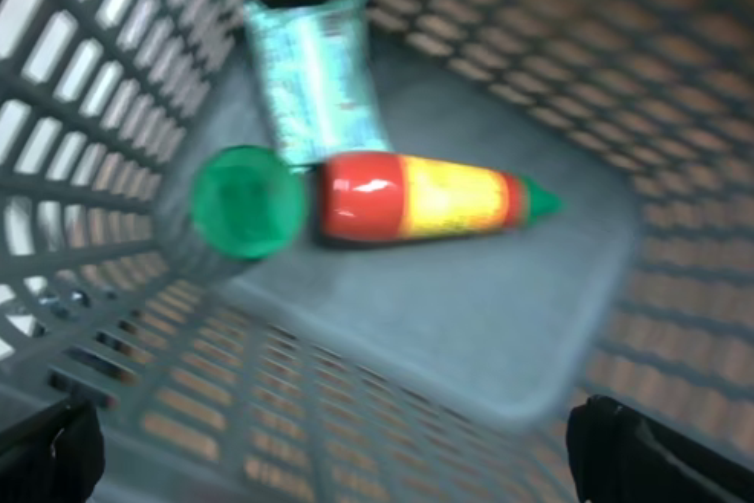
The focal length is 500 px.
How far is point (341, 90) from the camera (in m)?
0.341
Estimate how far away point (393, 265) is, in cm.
38.4
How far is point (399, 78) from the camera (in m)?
0.382
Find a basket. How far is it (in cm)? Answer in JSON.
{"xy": [74, 98], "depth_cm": 20.6}
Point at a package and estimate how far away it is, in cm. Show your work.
Position in the image: (308, 40)
Opposite edges: (305, 6), (328, 157)
Size in pixels = √((328 − 305)² + (157 − 6)²) = 153 px
Actual size ≈ 10.2 cm
Depth = focal length × actual size / size in pixels = 500 × 10.2 / 153 = 33.3 cm
